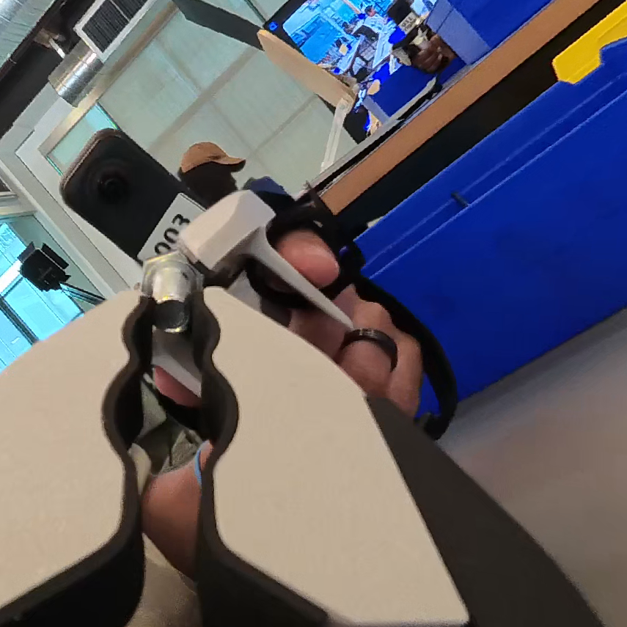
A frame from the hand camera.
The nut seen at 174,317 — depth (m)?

Looks like 0.131 m.

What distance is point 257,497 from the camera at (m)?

Somewhere near 0.076 m.

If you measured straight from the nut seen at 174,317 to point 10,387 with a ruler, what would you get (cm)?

About 4.9 cm.

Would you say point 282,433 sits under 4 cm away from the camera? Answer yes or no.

No

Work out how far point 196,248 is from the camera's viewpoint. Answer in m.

It's 0.156 m away.

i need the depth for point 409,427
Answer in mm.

94 mm or so.

